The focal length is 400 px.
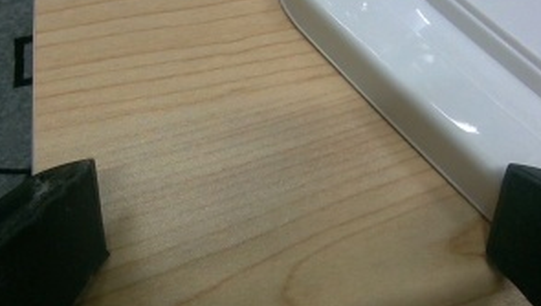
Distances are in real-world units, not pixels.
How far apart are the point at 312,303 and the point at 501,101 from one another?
0.08 metres

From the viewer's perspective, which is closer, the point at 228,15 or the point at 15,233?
the point at 15,233

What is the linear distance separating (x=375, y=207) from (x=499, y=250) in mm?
29

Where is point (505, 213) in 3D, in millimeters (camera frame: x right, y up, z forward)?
(48, -12, 82)

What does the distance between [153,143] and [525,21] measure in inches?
4.70

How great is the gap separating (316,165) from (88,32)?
0.08 m

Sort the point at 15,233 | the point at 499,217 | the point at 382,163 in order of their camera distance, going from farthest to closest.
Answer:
the point at 382,163
the point at 499,217
the point at 15,233

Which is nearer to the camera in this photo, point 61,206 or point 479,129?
point 61,206

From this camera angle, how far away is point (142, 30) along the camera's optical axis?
127 millimetres

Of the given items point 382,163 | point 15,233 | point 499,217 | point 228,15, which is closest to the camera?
point 15,233

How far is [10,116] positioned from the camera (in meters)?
0.77

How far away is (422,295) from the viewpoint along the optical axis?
0.09 metres

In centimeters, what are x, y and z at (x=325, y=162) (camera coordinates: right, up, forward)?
(1.5, -0.3, 10.8)

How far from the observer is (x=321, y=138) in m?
0.11

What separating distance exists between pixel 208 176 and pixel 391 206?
48 mm

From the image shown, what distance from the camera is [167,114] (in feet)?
0.37

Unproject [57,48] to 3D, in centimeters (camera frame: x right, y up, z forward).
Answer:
(-6.7, 3.3, 12.3)

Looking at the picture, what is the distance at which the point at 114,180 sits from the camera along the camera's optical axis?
0.10 metres

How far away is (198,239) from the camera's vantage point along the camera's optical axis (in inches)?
3.87

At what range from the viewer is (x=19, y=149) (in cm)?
74.0

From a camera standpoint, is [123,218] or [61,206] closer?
[61,206]

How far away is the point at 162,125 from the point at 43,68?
0.142ft

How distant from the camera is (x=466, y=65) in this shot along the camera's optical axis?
0.12 meters
